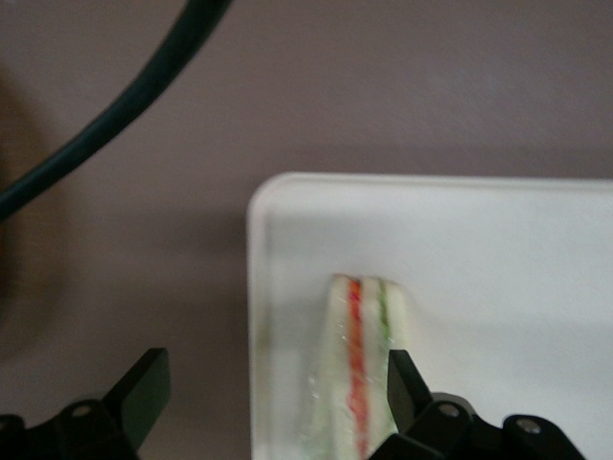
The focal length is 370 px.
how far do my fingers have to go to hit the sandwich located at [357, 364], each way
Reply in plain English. Estimate: 4.2 cm right, 3.6 cm down and 5.6 cm forward.
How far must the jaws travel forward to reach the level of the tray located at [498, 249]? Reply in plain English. 8.5 cm in the pointing direction.
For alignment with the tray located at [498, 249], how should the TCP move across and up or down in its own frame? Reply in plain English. The alignment correction needed for the tray located at [498, 249] in gripper coordinates is 13.7 cm right and 2.9 cm up.
